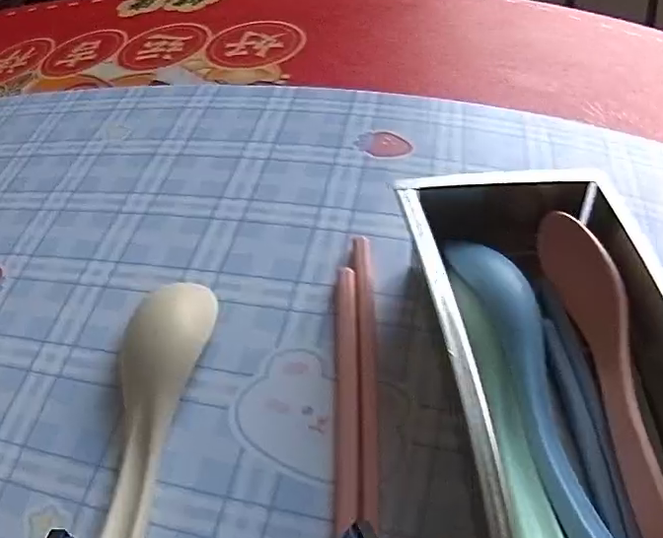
farther of point (597, 286) and point (558, 507): Point (597, 286).
line length point (333, 312) to point (335, 343): 1.6 cm.
deeper of point (559, 112) and point (335, 343): Point (559, 112).
